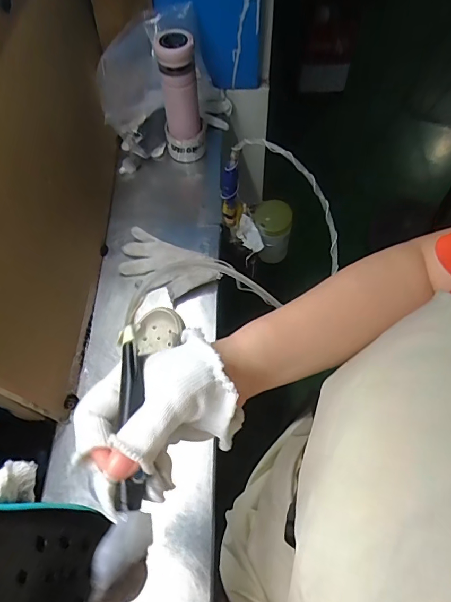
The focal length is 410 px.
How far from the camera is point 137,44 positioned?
0.838m

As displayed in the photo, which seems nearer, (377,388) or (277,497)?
(377,388)

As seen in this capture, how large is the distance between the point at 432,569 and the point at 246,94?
3.419 feet

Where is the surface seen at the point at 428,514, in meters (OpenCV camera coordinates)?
(0.090, 0.095, 0.183)

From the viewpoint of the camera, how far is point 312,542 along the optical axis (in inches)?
9.15

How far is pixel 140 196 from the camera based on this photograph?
86.3 cm

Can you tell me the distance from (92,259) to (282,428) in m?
0.466

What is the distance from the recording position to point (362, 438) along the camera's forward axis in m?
0.234

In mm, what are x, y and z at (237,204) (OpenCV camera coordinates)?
(23, -186, 798)

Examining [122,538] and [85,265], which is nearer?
[122,538]

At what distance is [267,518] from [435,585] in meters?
0.231

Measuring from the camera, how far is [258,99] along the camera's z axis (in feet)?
3.342

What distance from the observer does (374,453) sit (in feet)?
0.732

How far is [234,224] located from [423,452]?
2.155 feet

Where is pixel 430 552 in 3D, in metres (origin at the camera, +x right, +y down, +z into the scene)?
(0.086, 0.106, 0.173)

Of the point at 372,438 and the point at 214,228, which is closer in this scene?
the point at 372,438

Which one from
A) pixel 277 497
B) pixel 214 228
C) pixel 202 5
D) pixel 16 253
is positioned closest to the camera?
pixel 277 497

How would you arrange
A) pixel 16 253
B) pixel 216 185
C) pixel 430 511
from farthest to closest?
pixel 216 185 → pixel 16 253 → pixel 430 511

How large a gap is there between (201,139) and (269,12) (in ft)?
1.068

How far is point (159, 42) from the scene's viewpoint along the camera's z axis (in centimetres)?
71.9

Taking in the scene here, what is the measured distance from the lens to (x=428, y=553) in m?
0.174

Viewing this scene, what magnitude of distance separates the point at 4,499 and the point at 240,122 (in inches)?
43.22

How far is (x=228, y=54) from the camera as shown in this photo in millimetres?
949
